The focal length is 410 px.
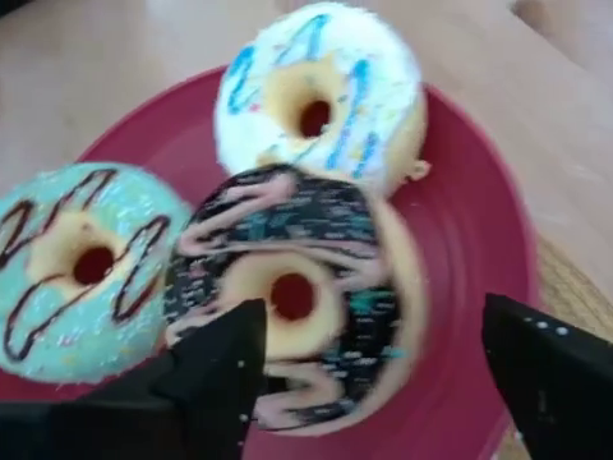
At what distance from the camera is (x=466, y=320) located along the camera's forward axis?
0.426 ft

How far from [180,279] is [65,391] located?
6.8cm

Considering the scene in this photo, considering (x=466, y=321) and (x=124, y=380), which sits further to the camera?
(x=466, y=321)

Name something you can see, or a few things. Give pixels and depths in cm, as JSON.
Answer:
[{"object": "red plate", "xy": [482, 192], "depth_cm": 13.8}]

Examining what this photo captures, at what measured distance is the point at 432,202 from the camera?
0.496ft

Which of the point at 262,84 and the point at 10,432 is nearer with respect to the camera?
the point at 10,432

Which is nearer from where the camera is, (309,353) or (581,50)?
(309,353)

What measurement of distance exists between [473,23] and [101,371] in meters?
0.22

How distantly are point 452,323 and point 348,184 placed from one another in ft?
0.19

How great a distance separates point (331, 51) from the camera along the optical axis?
5.62 inches

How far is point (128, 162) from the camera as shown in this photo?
19.6 centimetres

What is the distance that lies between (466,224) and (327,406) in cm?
7.7

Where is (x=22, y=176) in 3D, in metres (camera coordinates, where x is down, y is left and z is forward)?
(-0.030, 0.163, 0.246)

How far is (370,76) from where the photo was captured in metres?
0.14

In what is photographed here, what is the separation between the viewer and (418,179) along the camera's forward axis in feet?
0.51

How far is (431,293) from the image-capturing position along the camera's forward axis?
0.462 ft

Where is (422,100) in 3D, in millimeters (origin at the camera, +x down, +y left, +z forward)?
(-44, -40, 140)

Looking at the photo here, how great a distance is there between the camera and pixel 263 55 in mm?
155
